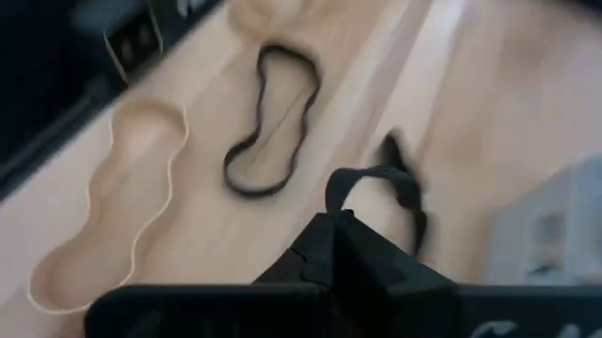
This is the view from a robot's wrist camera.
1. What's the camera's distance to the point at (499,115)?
About 0.300 m.
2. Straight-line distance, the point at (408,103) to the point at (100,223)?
About 0.261 m.
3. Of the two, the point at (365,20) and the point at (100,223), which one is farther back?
The point at (365,20).
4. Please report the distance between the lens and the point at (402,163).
About 0.232 m.
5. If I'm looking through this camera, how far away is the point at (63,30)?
About 0.229 m.
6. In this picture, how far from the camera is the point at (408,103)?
About 0.282 m.
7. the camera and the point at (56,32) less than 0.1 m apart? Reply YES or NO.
NO.
